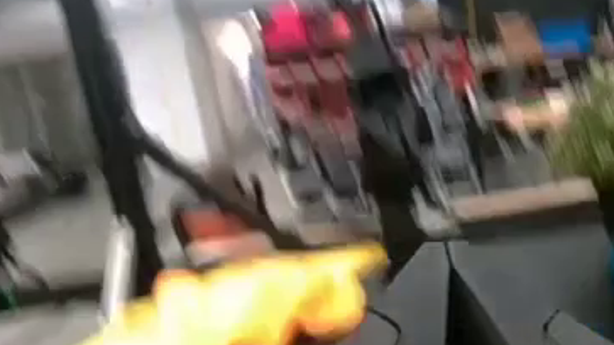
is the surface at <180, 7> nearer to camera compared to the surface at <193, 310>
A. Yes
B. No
B.
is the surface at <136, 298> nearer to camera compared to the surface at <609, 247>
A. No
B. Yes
A.
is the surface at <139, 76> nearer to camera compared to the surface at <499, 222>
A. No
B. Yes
A.
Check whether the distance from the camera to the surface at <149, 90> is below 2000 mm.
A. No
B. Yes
A.
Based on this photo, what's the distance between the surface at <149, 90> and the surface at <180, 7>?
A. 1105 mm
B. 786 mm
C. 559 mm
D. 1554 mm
B.
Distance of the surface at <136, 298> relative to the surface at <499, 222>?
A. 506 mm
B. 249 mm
A.
